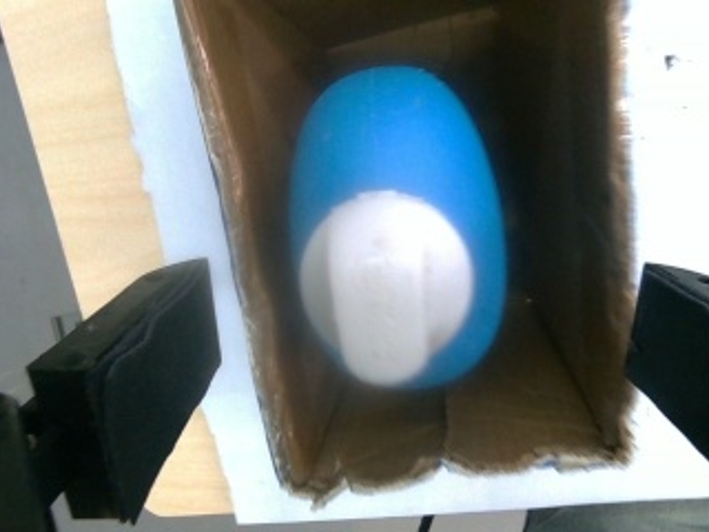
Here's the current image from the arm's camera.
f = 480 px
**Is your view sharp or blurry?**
Somewhat blurry, especially in the middle

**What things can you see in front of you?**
Blue bottle with white cap, open box, white sheet, wooden surface, black gripper fingers

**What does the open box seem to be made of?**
Brown cardboard

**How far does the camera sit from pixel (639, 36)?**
9.5 inches

